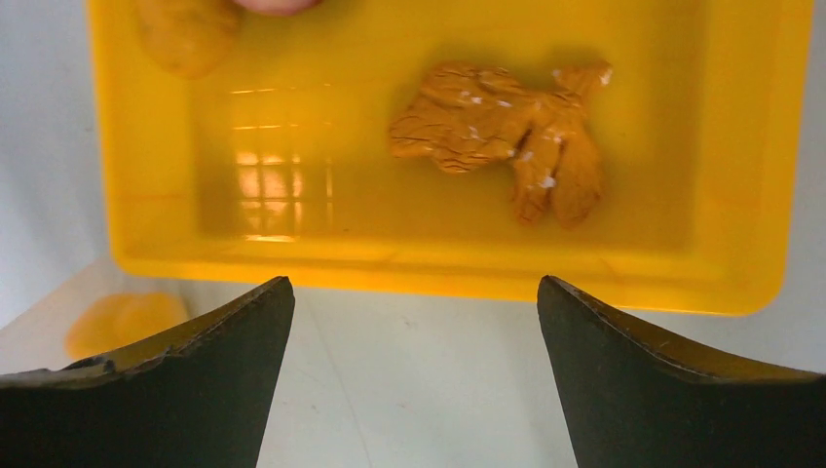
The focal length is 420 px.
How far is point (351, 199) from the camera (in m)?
0.289
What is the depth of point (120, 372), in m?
0.066
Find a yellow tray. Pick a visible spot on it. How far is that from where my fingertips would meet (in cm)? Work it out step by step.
Where the fingertips would meet: at (414, 284), depth ≈ 14.9 cm
Yellow tray: at (259, 187), depth ≈ 30.8 cm
Forward = object depth - fingertip depth = 30.8 - 14.9 = 15.9 cm
Right of the fingertips ≈ -11.5 cm
Down from the fingertips ≈ -5.3 cm
Distance = sqrt(forward^2 + right^2 + down^2) = sqrt(15.9^2 + (-11.5)^2 + (-5.3)^2) = 20.3 cm
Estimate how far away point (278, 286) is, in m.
0.134
